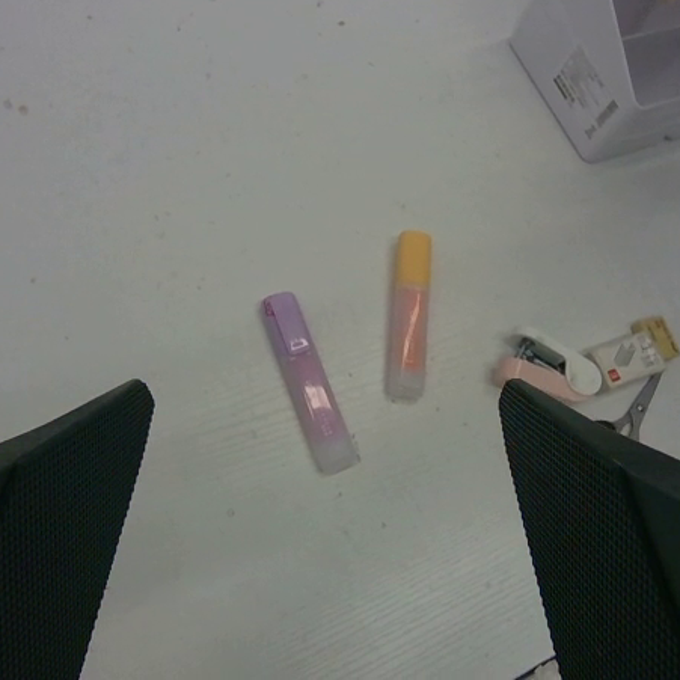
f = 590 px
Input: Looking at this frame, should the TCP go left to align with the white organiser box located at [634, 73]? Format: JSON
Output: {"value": false}
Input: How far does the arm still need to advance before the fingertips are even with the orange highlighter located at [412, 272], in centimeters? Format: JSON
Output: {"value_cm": 21.2}
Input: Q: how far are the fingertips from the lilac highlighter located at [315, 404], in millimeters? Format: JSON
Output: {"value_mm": 216}
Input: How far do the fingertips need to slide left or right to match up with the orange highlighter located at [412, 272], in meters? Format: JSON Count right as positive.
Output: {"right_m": 0.052}
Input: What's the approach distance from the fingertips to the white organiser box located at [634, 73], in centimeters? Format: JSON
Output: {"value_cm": 36.0}
